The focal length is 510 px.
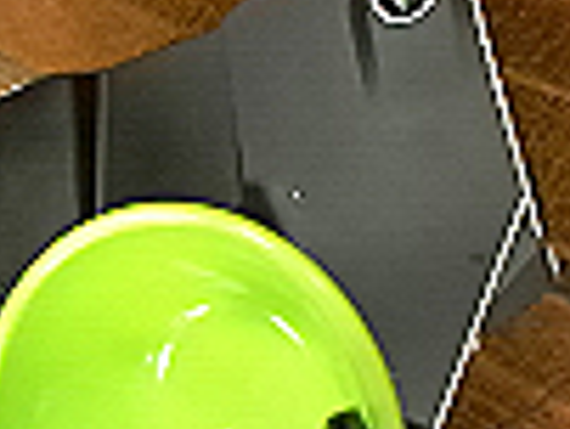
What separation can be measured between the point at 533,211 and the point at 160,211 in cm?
31.1

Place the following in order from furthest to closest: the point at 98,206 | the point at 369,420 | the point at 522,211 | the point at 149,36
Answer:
the point at 149,36 → the point at 98,206 → the point at 522,211 → the point at 369,420

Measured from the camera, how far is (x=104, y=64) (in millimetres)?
876

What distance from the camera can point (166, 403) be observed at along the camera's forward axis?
6.46 inches

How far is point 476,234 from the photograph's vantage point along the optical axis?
382 millimetres

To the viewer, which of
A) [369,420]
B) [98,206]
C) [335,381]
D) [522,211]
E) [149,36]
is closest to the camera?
[369,420]

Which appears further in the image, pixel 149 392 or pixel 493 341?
pixel 493 341

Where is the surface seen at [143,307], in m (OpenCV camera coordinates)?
(-0.046, 0.030, 0.167)

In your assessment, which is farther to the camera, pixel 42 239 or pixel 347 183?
pixel 42 239

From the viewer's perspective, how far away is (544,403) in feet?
2.06

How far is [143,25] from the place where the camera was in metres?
0.85

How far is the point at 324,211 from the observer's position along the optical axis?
17.04 inches

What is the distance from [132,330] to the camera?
168 millimetres

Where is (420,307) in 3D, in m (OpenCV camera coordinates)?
(0.104, 0.072, 0.391)

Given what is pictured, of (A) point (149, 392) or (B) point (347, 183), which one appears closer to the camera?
(A) point (149, 392)

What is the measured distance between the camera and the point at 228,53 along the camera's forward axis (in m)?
0.49

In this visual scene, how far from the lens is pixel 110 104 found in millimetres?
562

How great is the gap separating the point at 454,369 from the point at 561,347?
0.34 m

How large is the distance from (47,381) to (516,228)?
1.083 feet

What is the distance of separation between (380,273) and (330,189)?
8.3 cm

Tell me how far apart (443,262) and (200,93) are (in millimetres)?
290

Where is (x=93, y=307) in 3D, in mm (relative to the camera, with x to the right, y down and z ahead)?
(-57, 28, 153)

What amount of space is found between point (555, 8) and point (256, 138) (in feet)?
1.47
